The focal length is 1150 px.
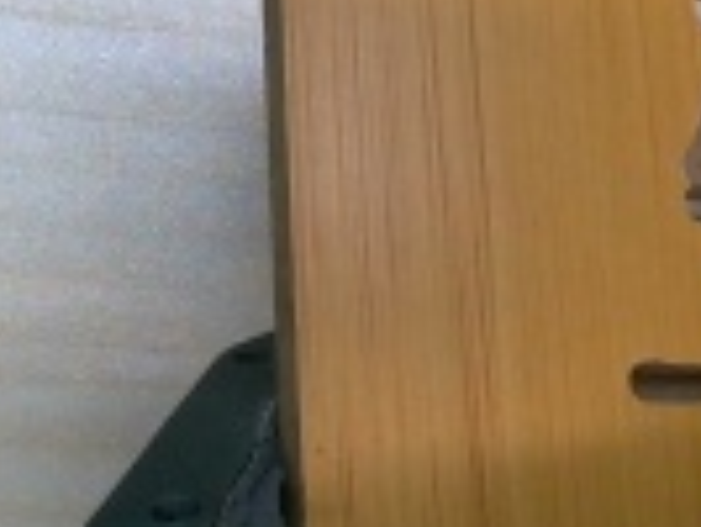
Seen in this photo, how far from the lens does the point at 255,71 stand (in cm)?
13.3

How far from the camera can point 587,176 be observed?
0.09 meters

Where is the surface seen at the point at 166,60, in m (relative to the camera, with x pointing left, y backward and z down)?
(0.019, -0.133, -0.022)

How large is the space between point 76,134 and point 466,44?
57 millimetres

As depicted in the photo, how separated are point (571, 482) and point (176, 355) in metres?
0.06

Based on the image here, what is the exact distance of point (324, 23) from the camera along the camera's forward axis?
8.4cm

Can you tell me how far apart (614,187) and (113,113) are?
0.207ft

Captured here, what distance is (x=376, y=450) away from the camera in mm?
78

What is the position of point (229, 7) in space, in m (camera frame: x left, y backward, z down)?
(0.013, -0.135, -0.028)

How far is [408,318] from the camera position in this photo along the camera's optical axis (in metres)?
0.08

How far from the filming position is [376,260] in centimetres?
8.1

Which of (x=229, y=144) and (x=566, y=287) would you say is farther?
(x=229, y=144)

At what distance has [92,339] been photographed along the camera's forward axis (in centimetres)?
12.5

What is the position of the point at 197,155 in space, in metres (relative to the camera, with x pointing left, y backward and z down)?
(0.016, -0.131, -0.012)

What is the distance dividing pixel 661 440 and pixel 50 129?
0.250 feet

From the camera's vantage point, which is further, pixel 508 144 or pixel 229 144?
pixel 229 144

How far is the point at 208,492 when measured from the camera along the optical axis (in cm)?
7.0

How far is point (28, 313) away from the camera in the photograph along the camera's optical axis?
0.12 m

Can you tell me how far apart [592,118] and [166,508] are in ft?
0.14
